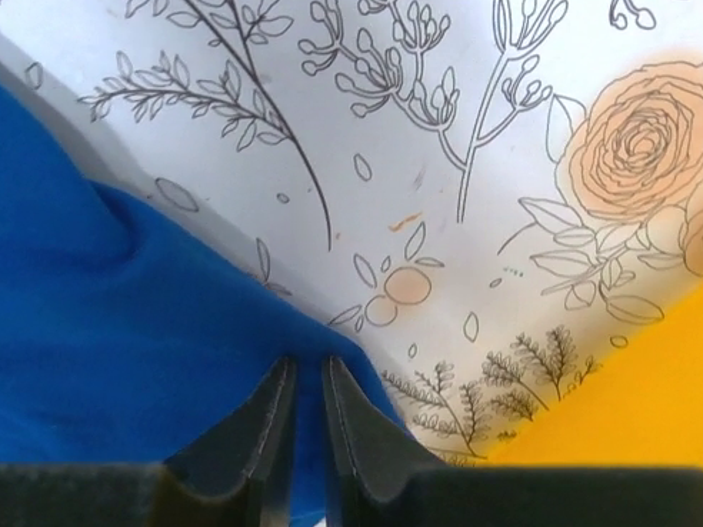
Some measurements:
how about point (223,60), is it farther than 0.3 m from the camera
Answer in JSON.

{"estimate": false}

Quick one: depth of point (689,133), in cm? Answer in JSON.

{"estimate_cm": 14.0}

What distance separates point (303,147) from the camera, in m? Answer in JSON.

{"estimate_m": 0.127}

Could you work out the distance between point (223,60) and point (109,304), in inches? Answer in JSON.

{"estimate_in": 2.4}

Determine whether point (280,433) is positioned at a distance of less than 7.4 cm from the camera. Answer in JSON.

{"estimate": false}

